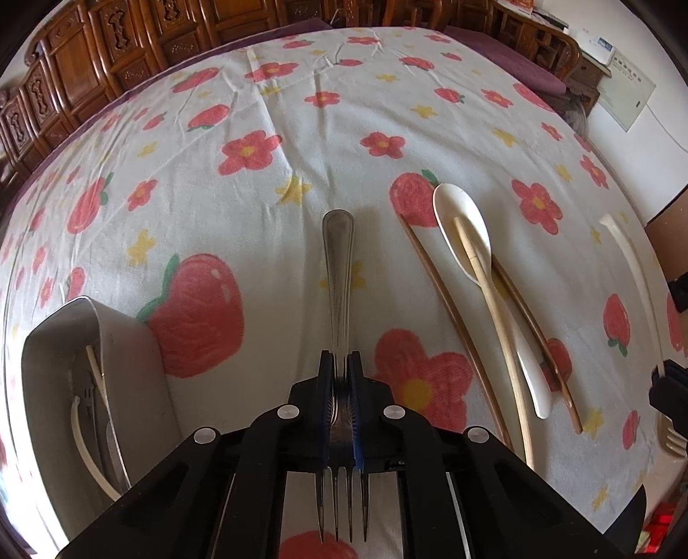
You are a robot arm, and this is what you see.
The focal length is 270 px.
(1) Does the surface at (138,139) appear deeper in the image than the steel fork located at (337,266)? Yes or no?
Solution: Yes
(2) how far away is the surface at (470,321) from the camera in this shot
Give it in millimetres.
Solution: Approx. 141 mm
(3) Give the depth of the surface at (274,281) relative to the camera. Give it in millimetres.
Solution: Approx. 151 mm
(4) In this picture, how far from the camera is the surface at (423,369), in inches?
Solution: Approx. 5.2 in
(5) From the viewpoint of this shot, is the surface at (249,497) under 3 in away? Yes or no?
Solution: Yes
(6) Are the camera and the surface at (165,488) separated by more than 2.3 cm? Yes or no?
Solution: Yes
